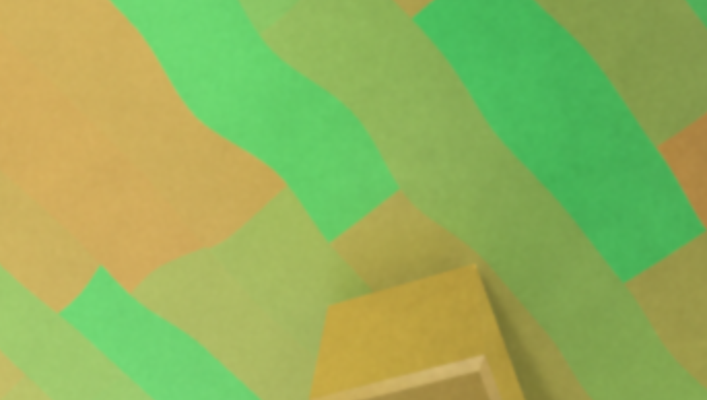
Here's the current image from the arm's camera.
Q: How far is the surface at 110,64 from where the picture was taken, in centimeters?
A: 13.6
Q: Say how far the surface at 110,64 is from the surface at 503,221. Report lengths in centimeters.
A: 7.0
Q: Please estimate how far the surface at 689,287 lies from the surface at 11,271. Report lengths in centimeters.
A: 12.2
